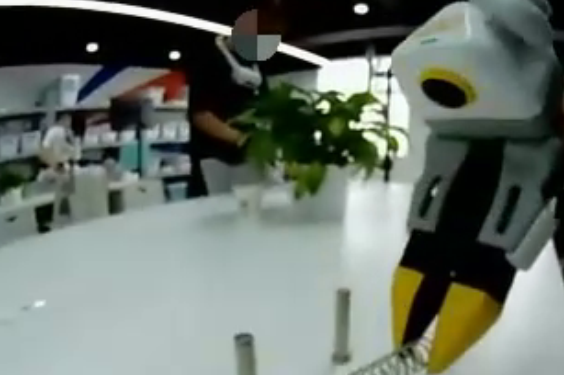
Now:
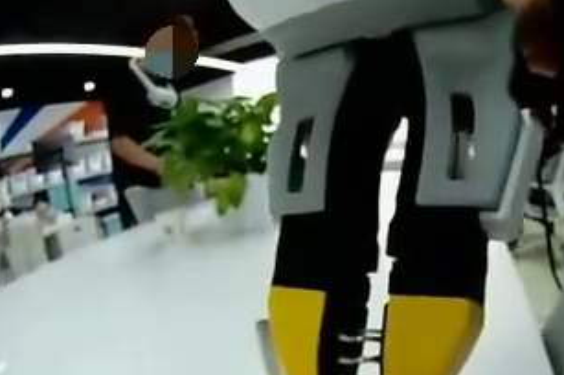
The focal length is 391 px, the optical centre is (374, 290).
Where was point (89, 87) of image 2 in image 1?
[174, 56]
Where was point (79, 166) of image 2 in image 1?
[153, 131]
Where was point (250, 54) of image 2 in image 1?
[339, 51]
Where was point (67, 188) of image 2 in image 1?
[139, 149]
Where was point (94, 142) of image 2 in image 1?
[172, 110]
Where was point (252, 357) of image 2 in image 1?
[318, 325]
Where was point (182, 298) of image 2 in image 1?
[253, 266]
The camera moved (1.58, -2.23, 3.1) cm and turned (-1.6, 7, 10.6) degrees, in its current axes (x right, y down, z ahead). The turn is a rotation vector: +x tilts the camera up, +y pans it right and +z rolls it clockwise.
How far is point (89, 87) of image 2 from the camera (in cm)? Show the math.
In image 1: (174, 56)
Lens distortion: too large to triangulate
Depth ~ 339.7 cm
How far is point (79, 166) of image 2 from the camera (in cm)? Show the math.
In image 1: (153, 131)
Lens distortion: too large to triangulate
Depth ~ 347.6 cm
